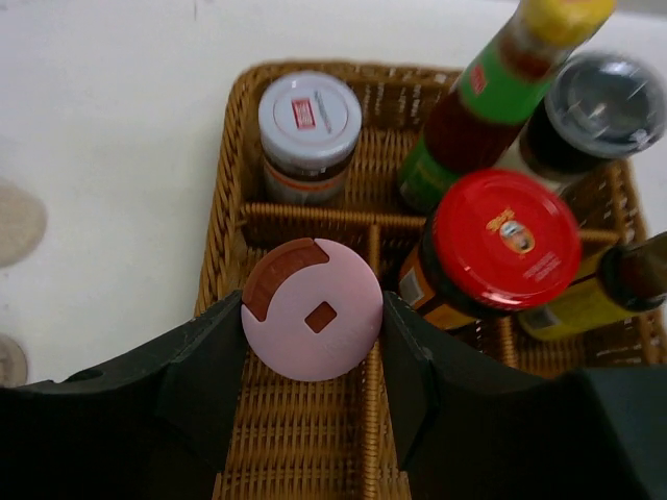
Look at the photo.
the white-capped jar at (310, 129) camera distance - 23.6 centimeters
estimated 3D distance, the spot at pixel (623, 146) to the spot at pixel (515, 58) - 8.2 centimeters
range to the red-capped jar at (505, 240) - 17.9 centimeters
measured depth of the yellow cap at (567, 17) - 15.2 centimeters
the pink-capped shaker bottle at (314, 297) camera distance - 13.2 centimeters
